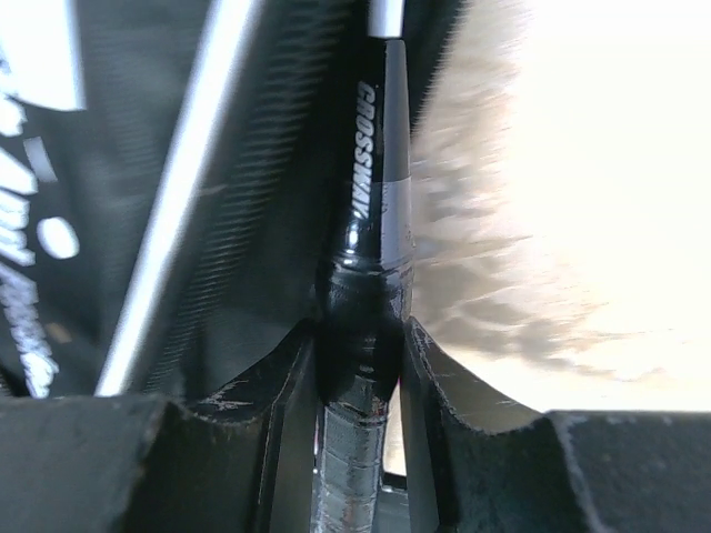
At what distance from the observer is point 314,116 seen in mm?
105

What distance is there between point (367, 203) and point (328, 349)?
0.147ft

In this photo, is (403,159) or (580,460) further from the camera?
(403,159)

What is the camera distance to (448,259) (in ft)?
0.46

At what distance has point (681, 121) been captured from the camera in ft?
0.34

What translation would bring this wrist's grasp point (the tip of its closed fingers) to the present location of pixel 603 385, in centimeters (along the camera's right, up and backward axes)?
(8.5, -2.1, -0.2)

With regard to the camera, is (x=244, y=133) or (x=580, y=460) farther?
(x=244, y=133)

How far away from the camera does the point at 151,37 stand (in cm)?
9.4

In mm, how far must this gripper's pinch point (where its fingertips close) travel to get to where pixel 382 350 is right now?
26

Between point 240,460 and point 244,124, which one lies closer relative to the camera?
point 240,460

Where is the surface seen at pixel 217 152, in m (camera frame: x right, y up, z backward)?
(-0.033, 0.027, -0.099)

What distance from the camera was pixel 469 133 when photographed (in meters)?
0.12

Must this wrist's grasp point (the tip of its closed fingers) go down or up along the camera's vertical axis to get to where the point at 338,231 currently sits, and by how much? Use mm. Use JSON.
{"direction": "up", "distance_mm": 29}

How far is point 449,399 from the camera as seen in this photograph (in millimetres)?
78

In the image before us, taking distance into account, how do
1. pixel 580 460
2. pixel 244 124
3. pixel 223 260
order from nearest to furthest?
pixel 580 460, pixel 244 124, pixel 223 260

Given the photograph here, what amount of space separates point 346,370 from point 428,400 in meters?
0.05

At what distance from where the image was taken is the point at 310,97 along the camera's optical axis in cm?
10.0

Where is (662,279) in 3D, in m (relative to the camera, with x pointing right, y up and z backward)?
(0.087, -0.002, -0.126)

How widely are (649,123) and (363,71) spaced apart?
0.07 m

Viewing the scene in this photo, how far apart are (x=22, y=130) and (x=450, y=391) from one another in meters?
0.13

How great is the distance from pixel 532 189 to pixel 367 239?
50mm

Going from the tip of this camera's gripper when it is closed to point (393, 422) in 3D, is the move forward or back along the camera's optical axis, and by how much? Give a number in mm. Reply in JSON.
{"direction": "forward", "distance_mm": 40}

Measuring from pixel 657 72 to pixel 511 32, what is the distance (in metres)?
0.04

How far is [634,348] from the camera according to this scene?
14.0cm

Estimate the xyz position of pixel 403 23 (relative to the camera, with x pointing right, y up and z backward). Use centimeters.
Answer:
(0.9, 5.5, -9.6)

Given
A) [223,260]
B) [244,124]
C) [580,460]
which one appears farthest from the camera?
[223,260]

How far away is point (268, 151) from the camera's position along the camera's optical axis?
103 mm
